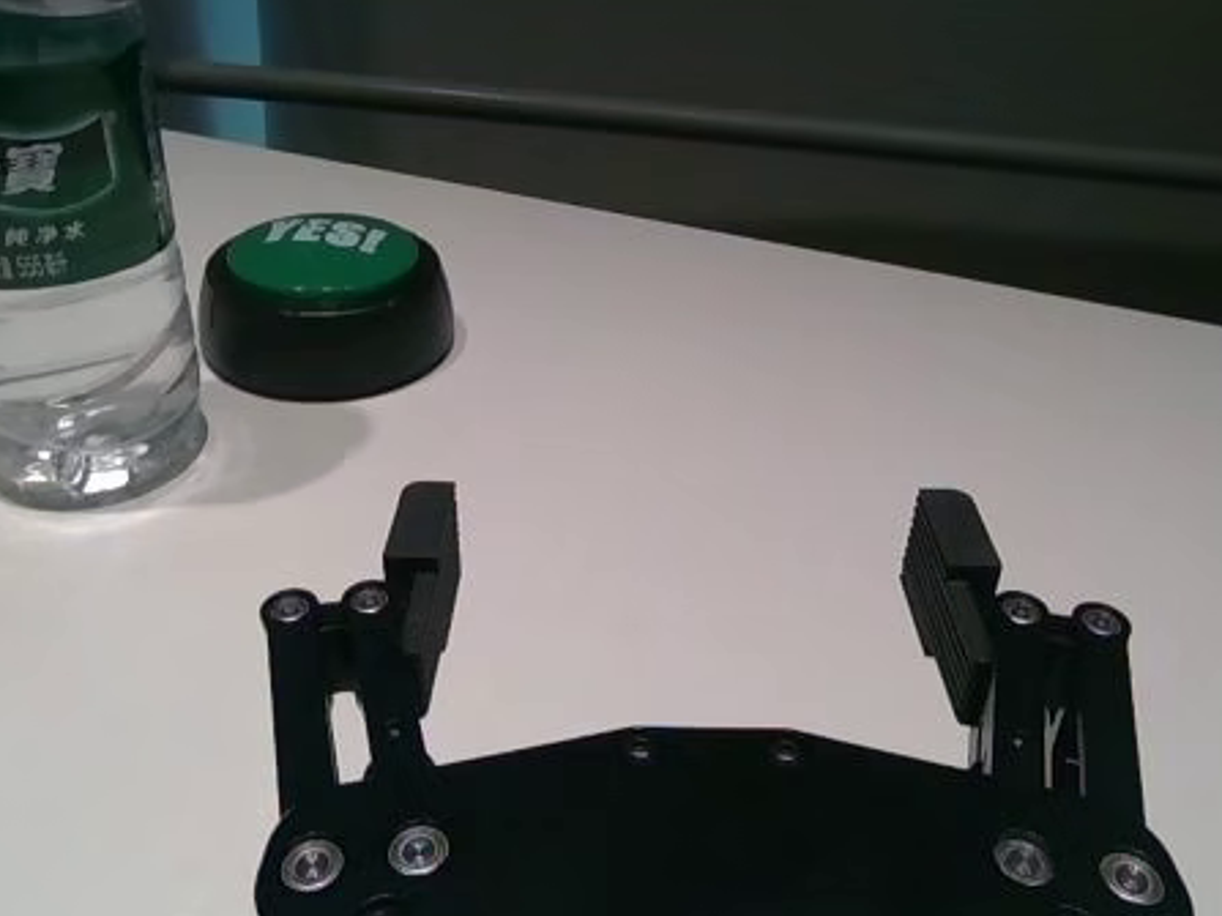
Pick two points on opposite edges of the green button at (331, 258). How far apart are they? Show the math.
True span ≈ 5.9 cm
Edge pixels: (228, 258), (416, 258)
Span in the image = 416 − 228 = 188 px
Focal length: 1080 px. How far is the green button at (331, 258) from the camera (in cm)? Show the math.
Distance from the camera = focal length × true span ÷ span in the image = 1080 × 5.9 ÷ 188 = 33.9 cm
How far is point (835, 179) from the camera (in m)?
0.813
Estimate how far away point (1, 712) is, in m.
0.229
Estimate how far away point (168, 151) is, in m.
0.509
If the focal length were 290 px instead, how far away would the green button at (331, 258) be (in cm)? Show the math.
Distance from the camera = focal length × true span ÷ span in the image = 290 × 5.9 ÷ 188 = 9.1 cm
